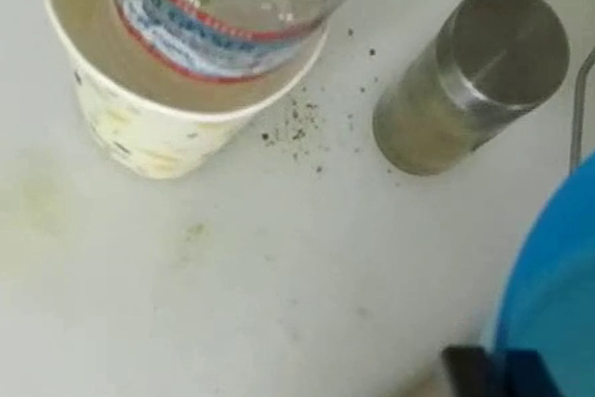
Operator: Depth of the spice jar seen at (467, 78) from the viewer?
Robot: 0.333 m
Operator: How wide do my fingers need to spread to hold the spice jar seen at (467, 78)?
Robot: 0.039 m
